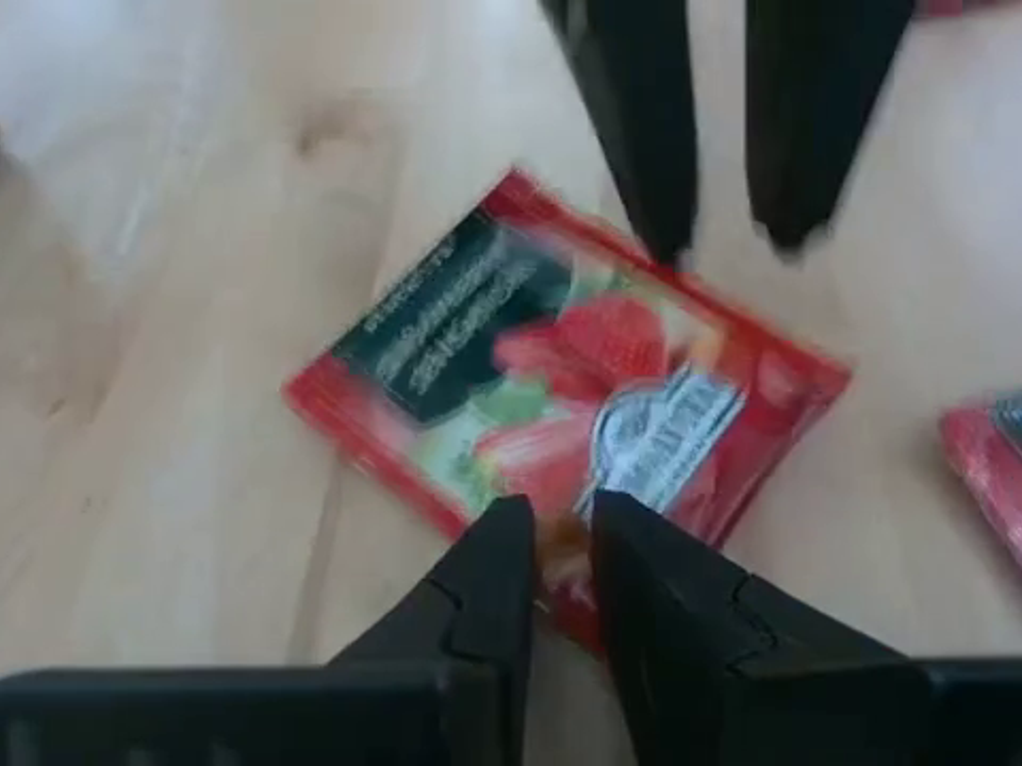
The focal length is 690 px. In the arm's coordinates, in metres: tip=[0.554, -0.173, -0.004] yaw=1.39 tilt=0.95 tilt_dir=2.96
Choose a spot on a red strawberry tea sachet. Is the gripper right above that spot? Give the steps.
Red strawberry tea sachet: at (529, 364)
Going straight down, the gripper lands at: (555, 509)
Offset right in the image ≈ -0.004 m
Offset up in the image ≈ 0.022 m
Image right, in the arm's axes = (cos(yaw), sin(yaw)) = (cos(1.39), sin(1.39)) = (0.180, 0.984)
Image up, in the arm's axes = (-sin(yaw), cos(yaw)) = (-0.984, 0.180)
Move = offset right × image right + offset up × image up = -0.004 × (0.180, 0.984) + 0.022 × (-0.984, 0.180) = (-0.022, 0.000) m
Goal = tip + move = (0.554, -0.173) + (-0.022, 0.000) = (0.532, -0.173) m
Distance to move = √((-0.022)² + 0.000²) = 0.022 m
Lined up (within 0.02 m)? 0.022 ≥ 0.02, so no
